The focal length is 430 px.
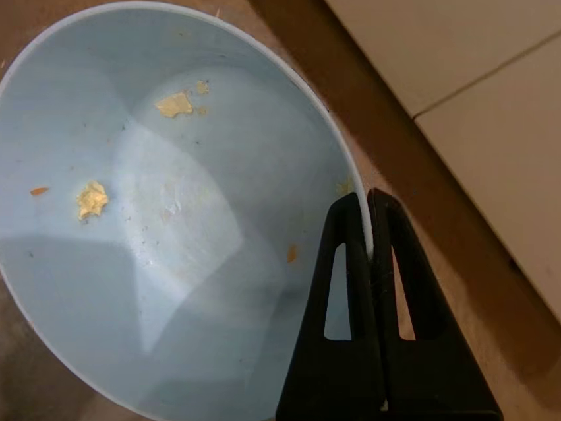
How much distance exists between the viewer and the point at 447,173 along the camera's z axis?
74.9 cm

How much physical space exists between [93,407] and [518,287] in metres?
0.724

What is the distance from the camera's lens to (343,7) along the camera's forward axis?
571mm

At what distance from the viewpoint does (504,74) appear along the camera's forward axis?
42.3 cm

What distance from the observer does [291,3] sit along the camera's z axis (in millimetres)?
737

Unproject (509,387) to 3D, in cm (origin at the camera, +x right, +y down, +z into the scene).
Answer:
(42.1, 32.6, 73.3)

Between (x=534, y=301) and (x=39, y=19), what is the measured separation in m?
0.938

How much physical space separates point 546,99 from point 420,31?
0.529 ft

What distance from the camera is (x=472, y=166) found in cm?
55.9

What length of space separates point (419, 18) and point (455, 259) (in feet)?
1.423

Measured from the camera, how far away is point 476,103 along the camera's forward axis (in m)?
0.479

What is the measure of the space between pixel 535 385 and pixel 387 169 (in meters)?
0.499

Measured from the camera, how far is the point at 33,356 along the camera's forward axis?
577 mm

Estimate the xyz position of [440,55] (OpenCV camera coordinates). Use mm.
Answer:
(184, -178, 478)

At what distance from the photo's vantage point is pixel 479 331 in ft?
2.404

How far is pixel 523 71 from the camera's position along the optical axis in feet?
1.318

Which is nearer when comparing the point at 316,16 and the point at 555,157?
the point at 555,157

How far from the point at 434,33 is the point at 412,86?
9.4 centimetres

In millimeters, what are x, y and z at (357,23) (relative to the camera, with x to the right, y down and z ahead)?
(103, -248, 567)

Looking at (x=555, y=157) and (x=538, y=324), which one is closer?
(x=555, y=157)

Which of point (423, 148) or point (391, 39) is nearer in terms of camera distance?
point (391, 39)
